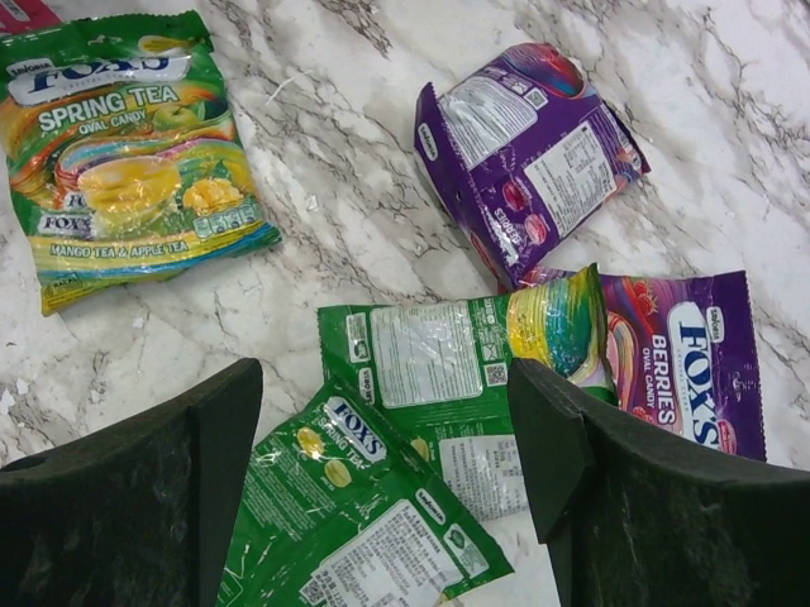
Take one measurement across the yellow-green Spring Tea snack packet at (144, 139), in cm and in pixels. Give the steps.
True span ≈ 12.2 cm
Opposite edges: (10, 180), (232, 113)
Apparent span = √((232 − 10)² + (180 − 113)²) = 232 px
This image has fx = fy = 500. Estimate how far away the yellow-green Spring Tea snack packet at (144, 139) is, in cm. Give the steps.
Depth = focal length × true span ÷ apparent span = 500 × 12.2 ÷ 232 = 26.3 cm
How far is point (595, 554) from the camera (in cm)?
8.4
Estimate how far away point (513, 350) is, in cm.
26.7
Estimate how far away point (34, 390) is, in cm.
27.0
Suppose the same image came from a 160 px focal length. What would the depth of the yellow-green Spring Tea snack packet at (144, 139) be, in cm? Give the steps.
Depth = focal length × true span ÷ apparent span = 160 × 12.2 ÷ 232 = 8.4 cm
